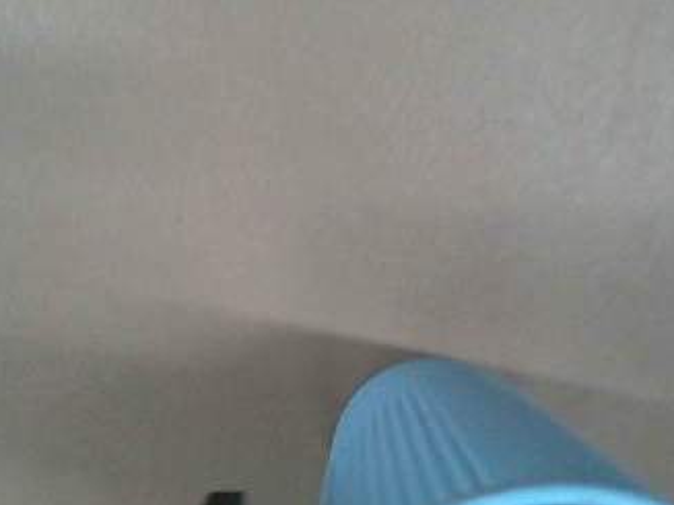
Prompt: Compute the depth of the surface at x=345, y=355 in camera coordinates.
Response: 21.4 cm

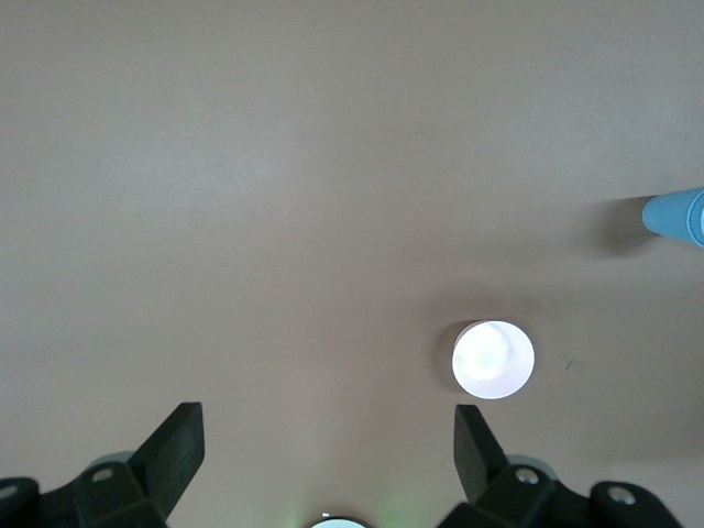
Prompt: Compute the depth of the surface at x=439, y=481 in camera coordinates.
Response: 69.2 cm

